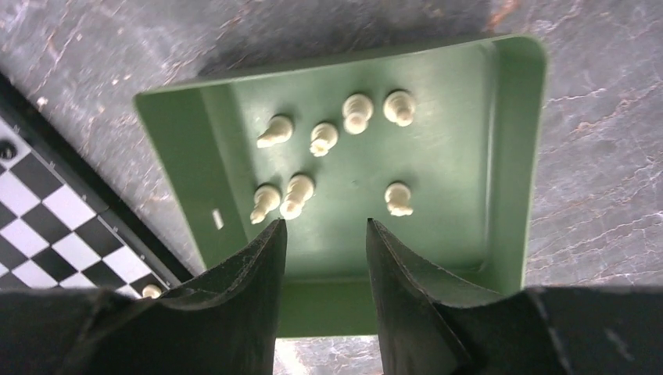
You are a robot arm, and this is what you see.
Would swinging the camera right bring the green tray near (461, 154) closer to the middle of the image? yes
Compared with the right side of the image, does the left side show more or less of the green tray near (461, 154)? less
